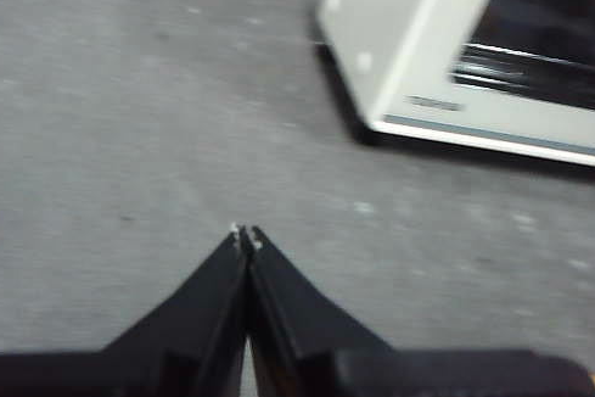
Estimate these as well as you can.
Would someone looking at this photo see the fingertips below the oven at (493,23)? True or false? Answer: true
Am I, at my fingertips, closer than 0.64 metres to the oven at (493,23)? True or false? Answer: true
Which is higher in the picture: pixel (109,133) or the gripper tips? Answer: pixel (109,133)
